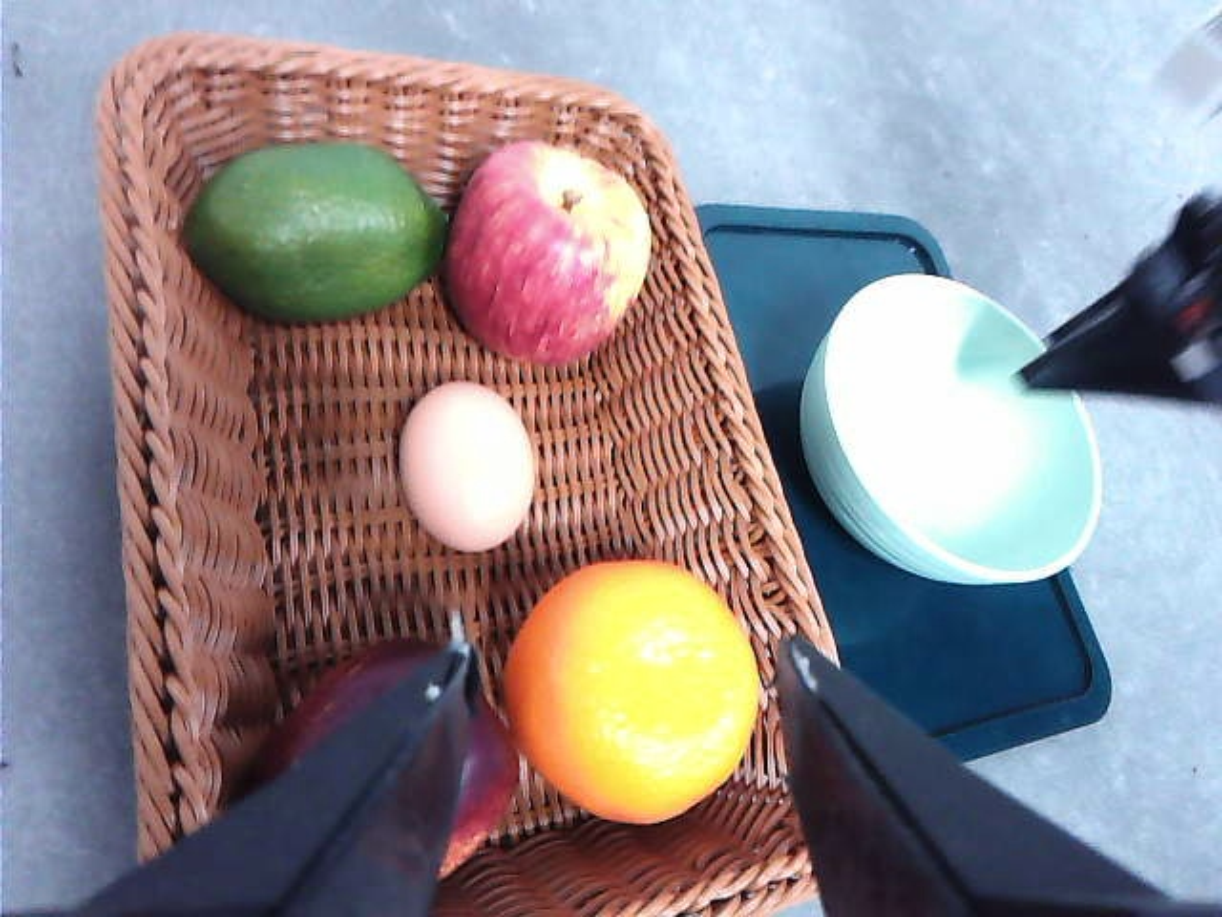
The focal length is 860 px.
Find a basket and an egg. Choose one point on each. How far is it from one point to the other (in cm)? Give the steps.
Basket: pixel (277, 554), depth ≈ 27.9 cm
Egg: pixel (464, 447), depth ≈ 27.9 cm
Offset across the image ≈ 6.9 cm
Depth offset = 27.9 - 27.9 = 0.0 cm
Straight-line distance = √(offset across the image² + depth offset²) = √(6.9² + 0.0²) = 6.9 cm
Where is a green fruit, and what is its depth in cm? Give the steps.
Pixel: (316, 230)
Edges: (186, 239), (445, 224)
Size in the image = √((445 - 186)² + (239 - 224)²) = 259 px
Physical size ≈ 8.2 cm
Distance from the camera = focal length · physical size / size in the image = 860 · 8.2 / 259 = 27.2 cm
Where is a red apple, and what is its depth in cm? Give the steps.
Pixel: (548, 234)
Edges: (509, 354), (583, 157)
Size in the image = √((583 - 509)² + (354 - 157)²) = 210 px
Physical size ≈ 7.5 cm
Distance from the camera = focal length · physical size / size in the image = 860 · 7.5 / 210 = 30.7 cm
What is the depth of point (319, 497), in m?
0.291
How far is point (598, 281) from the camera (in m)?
0.296
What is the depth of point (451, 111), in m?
0.321
